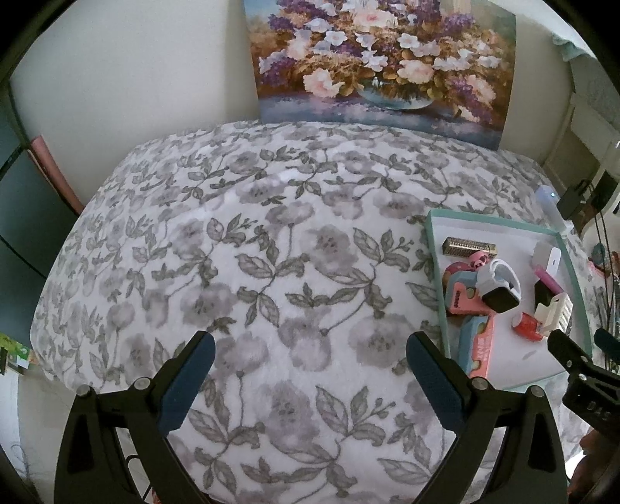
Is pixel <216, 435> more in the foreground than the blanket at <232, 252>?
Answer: yes
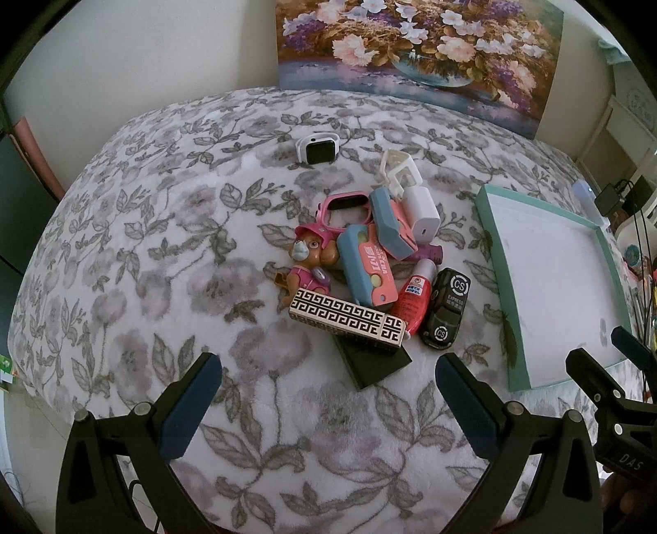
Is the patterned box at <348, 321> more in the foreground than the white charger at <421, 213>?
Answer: yes
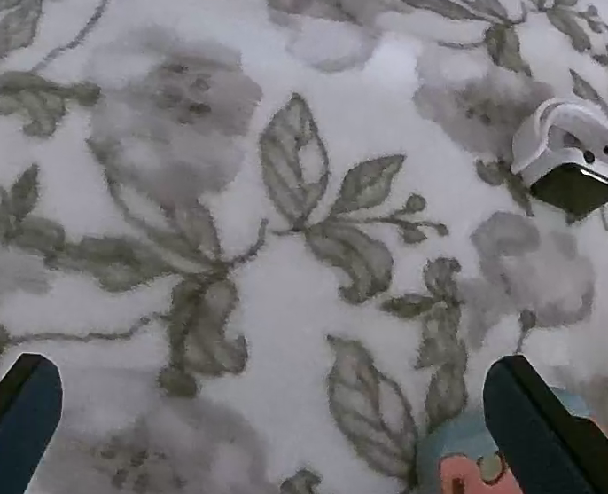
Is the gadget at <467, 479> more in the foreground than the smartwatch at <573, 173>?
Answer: yes
